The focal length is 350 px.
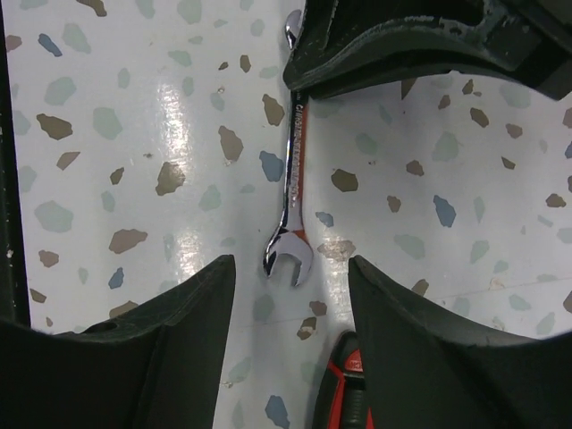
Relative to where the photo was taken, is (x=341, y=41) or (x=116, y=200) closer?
(x=341, y=41)

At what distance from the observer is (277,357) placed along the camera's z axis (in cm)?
19.2

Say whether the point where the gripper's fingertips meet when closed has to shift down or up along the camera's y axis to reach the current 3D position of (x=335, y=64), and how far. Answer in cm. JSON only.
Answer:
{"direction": "up", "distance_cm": 8.4}

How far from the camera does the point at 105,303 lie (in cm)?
18.7

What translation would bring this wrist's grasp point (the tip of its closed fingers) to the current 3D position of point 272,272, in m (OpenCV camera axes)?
(-0.010, 0.011, 0.045)

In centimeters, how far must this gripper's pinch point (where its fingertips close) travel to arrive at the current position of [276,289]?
4.9

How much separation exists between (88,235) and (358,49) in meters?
0.164

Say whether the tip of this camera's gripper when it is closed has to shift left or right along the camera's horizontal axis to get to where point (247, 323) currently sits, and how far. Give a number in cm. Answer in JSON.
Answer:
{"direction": "left", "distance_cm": 2.4}

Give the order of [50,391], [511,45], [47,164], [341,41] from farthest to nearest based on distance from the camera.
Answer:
1. [47,164]
2. [341,41]
3. [511,45]
4. [50,391]

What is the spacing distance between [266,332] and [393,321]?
0.122 meters

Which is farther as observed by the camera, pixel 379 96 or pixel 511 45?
pixel 379 96

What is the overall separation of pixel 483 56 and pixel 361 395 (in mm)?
156

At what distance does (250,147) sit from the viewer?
19.8 cm

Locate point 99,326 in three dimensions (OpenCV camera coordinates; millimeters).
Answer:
(-42, 23, 76)

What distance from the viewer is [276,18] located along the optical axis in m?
0.203

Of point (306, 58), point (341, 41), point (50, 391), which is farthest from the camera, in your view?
point (306, 58)

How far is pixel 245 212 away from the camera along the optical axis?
19.5cm

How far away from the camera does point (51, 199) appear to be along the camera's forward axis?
0.189m

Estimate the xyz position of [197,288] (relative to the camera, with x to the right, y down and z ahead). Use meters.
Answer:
(-0.028, 0.020, 0.104)

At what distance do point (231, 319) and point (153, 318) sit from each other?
114 millimetres

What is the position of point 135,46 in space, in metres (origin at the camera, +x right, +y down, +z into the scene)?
(-0.089, -0.098, 0.197)

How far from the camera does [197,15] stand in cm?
20.0

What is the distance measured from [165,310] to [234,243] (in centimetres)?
10.7

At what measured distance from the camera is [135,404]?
63mm

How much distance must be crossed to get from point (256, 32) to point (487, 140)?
0.491 feet

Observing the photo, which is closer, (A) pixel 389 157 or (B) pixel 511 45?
(B) pixel 511 45

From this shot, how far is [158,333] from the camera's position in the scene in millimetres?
69
